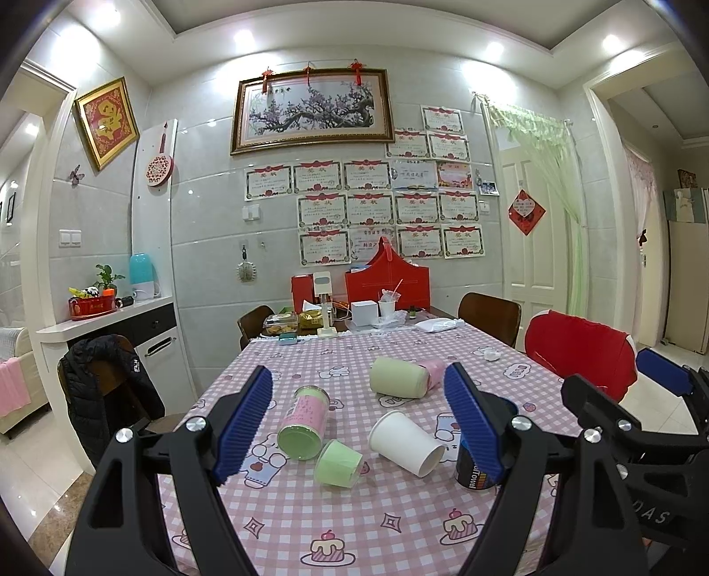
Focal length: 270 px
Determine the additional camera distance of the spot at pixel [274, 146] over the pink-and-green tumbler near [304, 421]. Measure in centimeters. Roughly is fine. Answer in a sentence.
It's 101 cm farther away.

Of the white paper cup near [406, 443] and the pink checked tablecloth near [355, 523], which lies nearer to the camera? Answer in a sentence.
The closer one is the pink checked tablecloth.

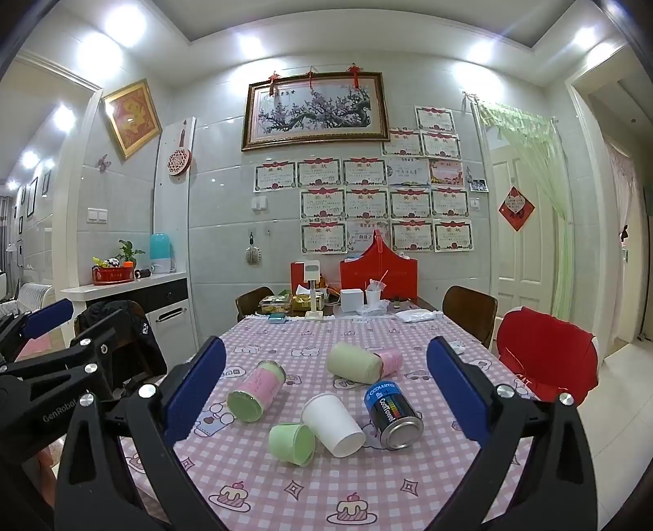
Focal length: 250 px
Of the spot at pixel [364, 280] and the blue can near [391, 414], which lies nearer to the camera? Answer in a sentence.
The closer one is the blue can near [391, 414].

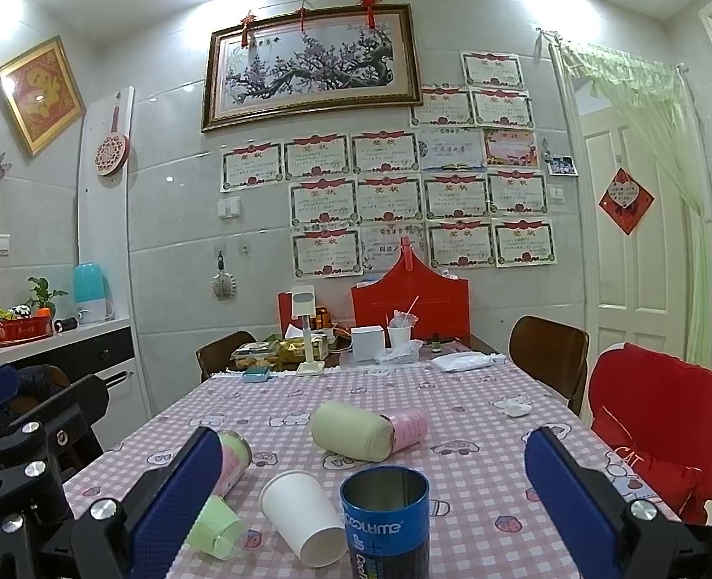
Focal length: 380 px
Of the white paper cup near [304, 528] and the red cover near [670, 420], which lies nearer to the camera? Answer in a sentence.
The closer one is the white paper cup.

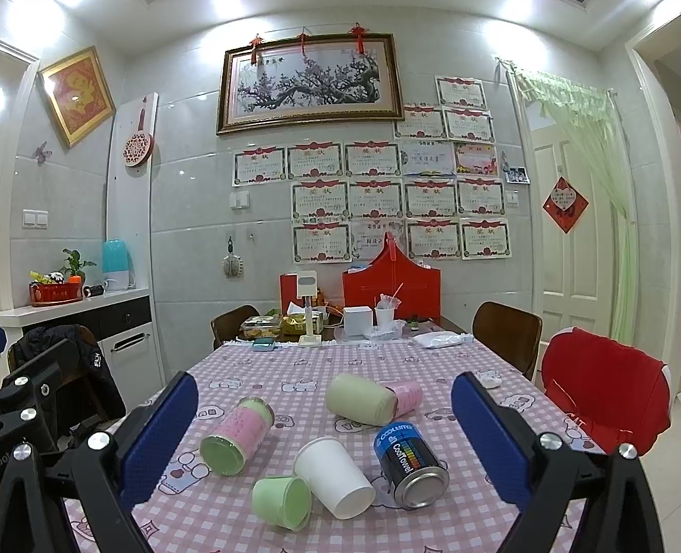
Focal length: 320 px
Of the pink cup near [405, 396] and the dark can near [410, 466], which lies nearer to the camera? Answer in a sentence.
The closer one is the dark can.

